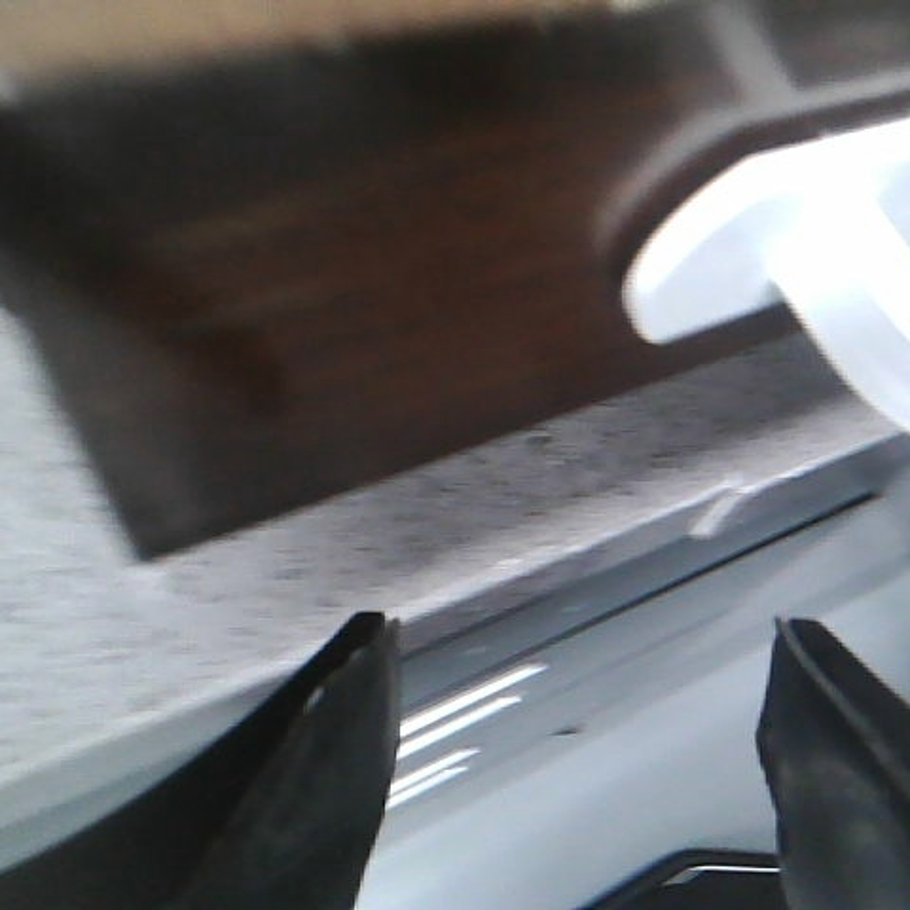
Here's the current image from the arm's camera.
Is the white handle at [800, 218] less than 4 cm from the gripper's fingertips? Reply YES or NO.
NO
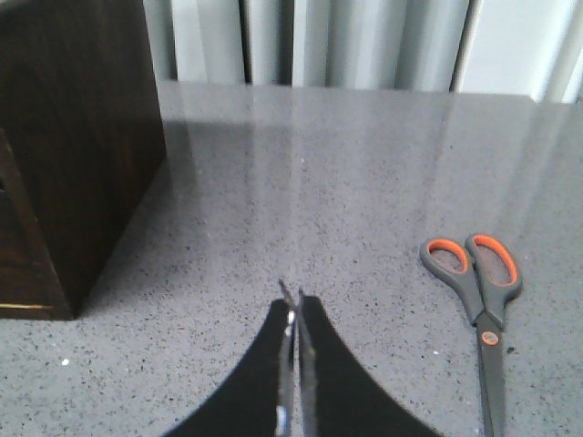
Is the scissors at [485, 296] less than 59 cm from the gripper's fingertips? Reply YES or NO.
YES
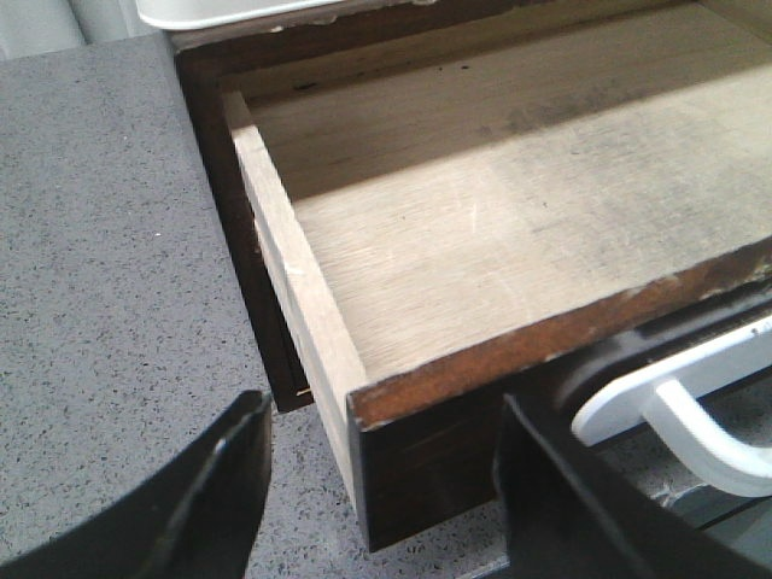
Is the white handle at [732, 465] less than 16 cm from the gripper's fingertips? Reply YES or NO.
YES
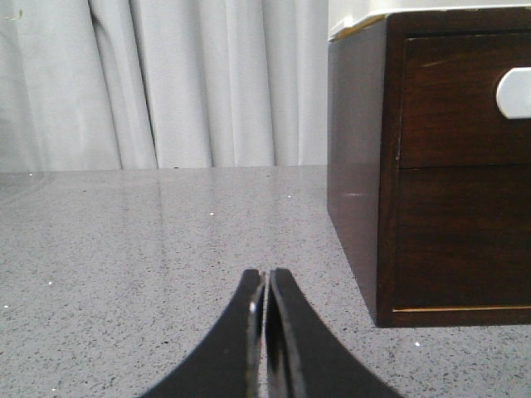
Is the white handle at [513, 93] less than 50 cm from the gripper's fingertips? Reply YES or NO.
YES
